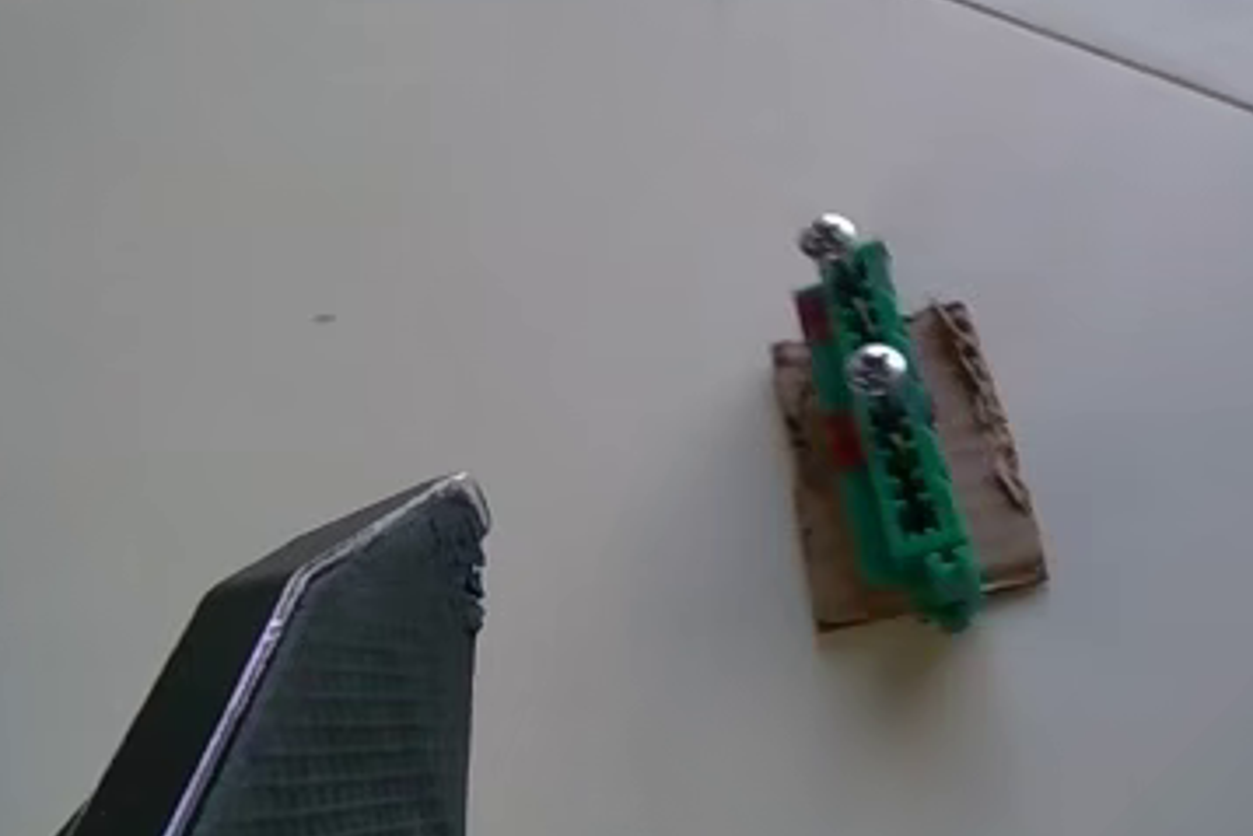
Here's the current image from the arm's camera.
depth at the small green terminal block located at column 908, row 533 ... 14.6 centimeters
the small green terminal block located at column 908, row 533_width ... 1.2 centimeters
